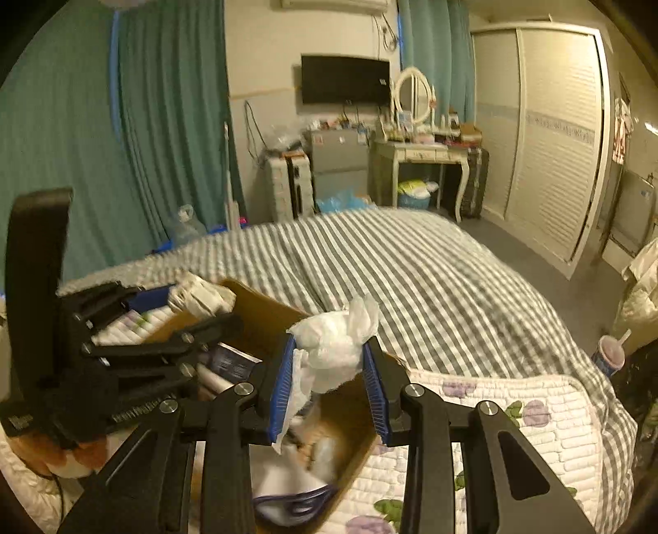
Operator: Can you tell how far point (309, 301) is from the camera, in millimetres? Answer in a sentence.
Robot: Point (309, 301) is at a depth of 383mm.
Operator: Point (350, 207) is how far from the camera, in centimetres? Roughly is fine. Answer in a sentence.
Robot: The estimated depth of point (350, 207) from the camera is 145cm.
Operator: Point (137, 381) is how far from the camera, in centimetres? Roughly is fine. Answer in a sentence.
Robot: Along the camera's viewing axis, point (137, 381) is 9cm out.
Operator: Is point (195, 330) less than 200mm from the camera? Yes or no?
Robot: Yes.
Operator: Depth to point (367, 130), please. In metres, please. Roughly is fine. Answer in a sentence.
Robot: The distance between the lens and point (367, 130) is 1.57m.
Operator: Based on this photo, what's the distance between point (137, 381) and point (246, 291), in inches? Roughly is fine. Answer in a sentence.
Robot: The vector from point (137, 381) to point (246, 291) has a length of 7in.
